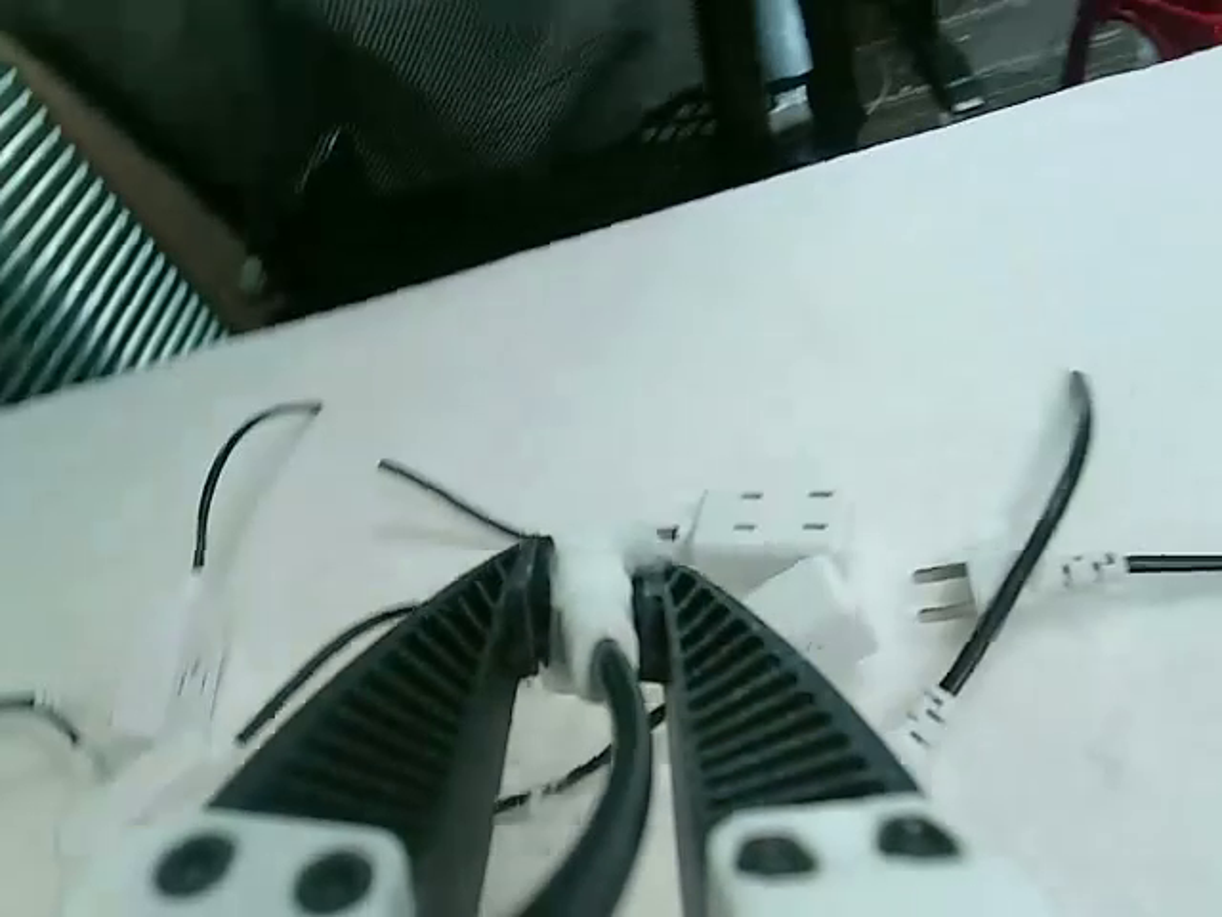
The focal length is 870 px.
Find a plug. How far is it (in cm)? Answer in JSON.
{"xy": [749, 533], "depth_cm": 26.5}
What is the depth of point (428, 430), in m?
0.379
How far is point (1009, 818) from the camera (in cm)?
21.1
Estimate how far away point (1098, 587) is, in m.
0.236
